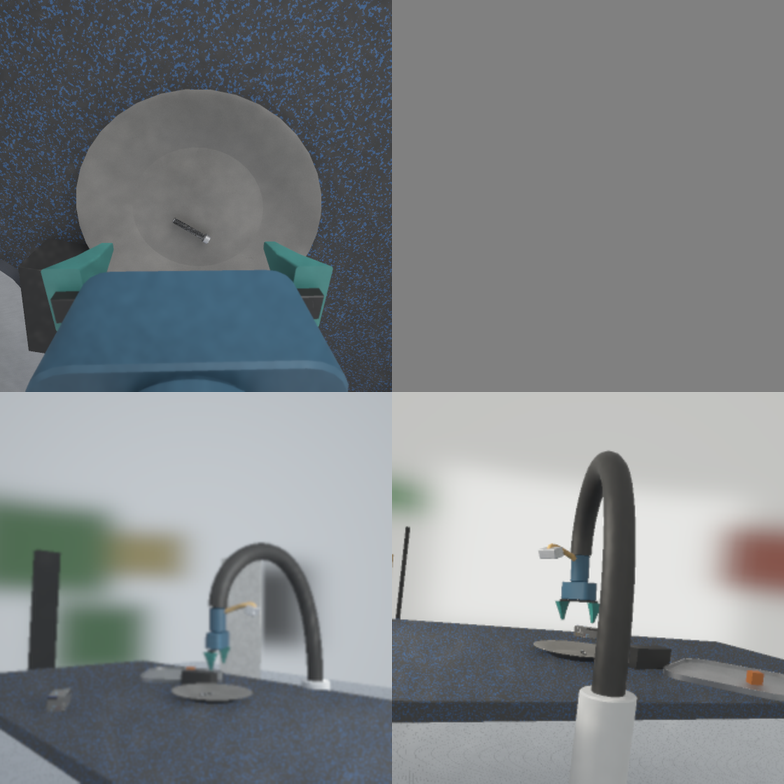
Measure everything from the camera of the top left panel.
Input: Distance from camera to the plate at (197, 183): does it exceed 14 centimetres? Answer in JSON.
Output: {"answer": true}
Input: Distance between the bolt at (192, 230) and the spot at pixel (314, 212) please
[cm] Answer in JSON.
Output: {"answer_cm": 11.2}
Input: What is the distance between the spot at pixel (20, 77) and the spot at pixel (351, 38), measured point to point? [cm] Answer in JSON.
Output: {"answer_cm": 26.5}
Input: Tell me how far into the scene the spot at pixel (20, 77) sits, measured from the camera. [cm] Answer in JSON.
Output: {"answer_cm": 21.5}
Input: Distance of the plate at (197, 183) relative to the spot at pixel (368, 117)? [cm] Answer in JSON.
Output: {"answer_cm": 15.4}
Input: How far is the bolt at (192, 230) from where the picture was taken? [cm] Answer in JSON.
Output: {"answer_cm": 25.0}
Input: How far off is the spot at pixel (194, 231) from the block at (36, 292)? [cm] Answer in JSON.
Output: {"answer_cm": 15.7}
